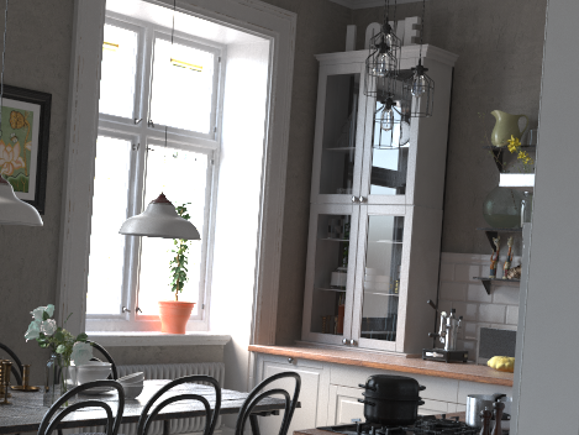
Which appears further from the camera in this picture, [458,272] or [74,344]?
[458,272]

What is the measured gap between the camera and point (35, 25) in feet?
18.2

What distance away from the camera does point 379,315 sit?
679cm

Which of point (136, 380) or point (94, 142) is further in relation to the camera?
point (94, 142)

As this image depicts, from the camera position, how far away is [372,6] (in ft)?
24.6

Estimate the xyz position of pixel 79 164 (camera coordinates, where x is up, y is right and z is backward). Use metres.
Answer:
(0.27, -1.10, -5.74)

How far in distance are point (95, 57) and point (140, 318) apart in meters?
1.69

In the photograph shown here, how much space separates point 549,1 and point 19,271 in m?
3.41

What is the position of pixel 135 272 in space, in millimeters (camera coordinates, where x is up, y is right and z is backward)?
(-333, -933, -6586)

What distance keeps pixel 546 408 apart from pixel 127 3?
4.10 m

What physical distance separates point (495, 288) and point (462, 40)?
1.60 metres

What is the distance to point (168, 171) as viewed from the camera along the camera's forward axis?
38.6 feet

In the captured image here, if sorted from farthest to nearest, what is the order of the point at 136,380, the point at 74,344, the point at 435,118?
the point at 435,118 > the point at 136,380 > the point at 74,344

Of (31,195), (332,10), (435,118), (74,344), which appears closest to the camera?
(74,344)

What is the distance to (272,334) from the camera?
6.97 meters

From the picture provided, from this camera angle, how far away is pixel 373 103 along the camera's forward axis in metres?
6.94

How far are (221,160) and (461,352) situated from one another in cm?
197

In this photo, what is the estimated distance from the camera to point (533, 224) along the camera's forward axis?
2.84 meters

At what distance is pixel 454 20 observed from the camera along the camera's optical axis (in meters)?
7.08

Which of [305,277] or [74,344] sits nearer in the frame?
[74,344]

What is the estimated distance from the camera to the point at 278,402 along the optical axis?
504cm

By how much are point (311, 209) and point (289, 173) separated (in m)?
0.28

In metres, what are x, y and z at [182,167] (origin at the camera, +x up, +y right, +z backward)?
(0.54, -1.17, -11.92)
